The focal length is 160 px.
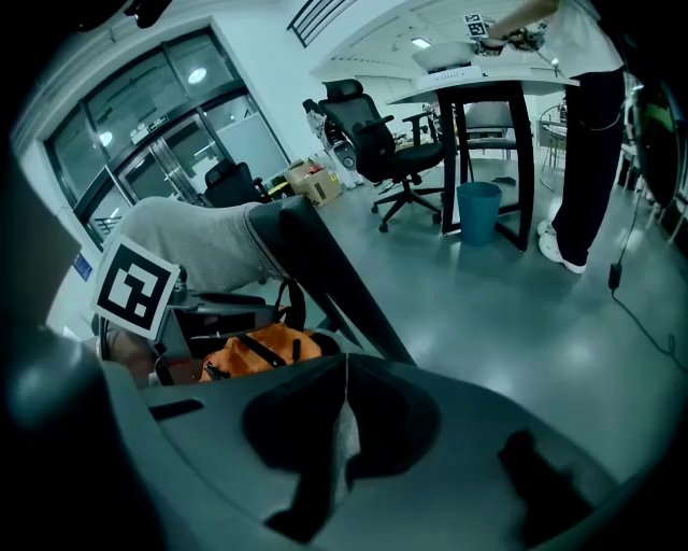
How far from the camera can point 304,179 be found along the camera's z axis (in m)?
2.103

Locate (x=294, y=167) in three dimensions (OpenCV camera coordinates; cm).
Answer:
(-85.4, -173.0, 223.6)

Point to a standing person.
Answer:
(591, 118)

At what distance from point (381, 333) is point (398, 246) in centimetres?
94.6

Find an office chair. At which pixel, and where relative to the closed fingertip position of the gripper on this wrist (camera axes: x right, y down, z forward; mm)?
[376,135], offset (176, -877, 660)

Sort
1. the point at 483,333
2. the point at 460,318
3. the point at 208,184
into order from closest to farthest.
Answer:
1. the point at 483,333
2. the point at 460,318
3. the point at 208,184

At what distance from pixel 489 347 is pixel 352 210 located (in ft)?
5.511

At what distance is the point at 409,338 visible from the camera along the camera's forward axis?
0.606 m

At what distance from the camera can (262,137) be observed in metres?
2.172

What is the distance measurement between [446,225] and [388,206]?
72.9cm

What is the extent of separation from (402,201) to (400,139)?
13.518 feet

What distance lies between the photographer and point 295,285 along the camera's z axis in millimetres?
219

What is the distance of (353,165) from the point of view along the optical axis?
7.123 feet

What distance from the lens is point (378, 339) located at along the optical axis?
138 mm

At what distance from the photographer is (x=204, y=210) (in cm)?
19.1

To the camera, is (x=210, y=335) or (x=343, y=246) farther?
(x=343, y=246)

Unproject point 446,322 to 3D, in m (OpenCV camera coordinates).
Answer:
(0.396, 0.185, 0.581)

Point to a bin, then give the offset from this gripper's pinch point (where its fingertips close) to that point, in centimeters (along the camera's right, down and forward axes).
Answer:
[478,210], offset (59.6, -34.9, 47.8)

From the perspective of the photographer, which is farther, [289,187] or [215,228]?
[289,187]

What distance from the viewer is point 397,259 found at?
0.930 metres

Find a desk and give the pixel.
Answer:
[484, 81]
